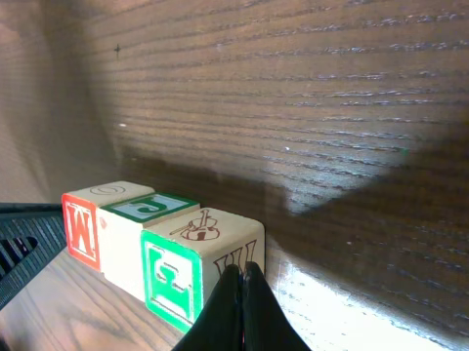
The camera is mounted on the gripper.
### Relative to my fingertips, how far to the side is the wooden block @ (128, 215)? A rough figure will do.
left by 4 centimeters

